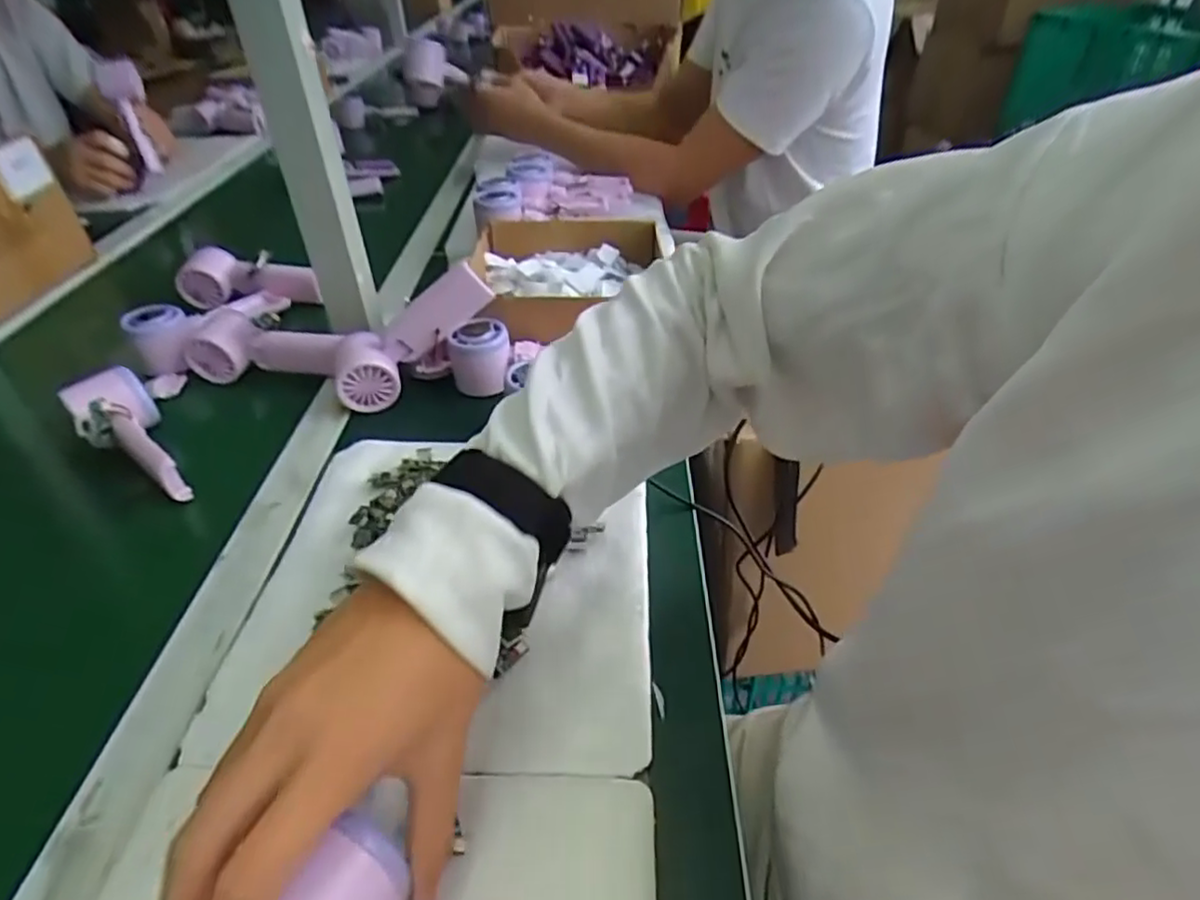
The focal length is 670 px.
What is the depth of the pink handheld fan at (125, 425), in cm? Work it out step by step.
Edge pixels: (112, 366), (180, 502)
Physical size ≈ 12.2 cm
Size in the image = sqrt((180 - 112)^2 + (502 - 366)^2) = 152 px
Distance = focal length * physical size / size in the image = 670 * 12.2 / 152 = 53.8 cm
